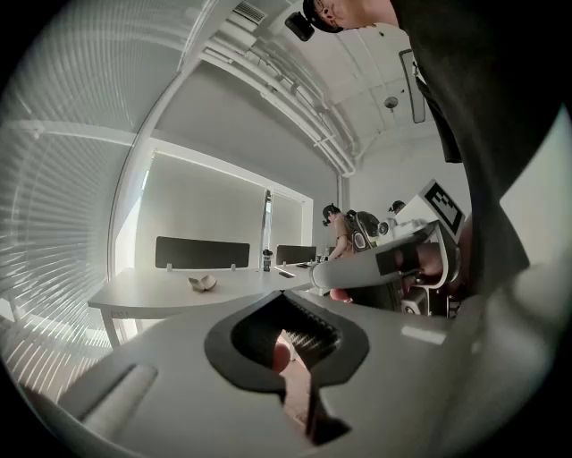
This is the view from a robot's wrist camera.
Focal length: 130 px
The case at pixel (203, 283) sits 70 centimetres from the camera.
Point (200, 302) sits 52 centimetres from the camera.
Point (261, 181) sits 157 centimetres from the camera.
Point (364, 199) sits 287 centimetres from the camera.
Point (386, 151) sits 256 centimetres from the camera.
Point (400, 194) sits 234 centimetres from the camera.
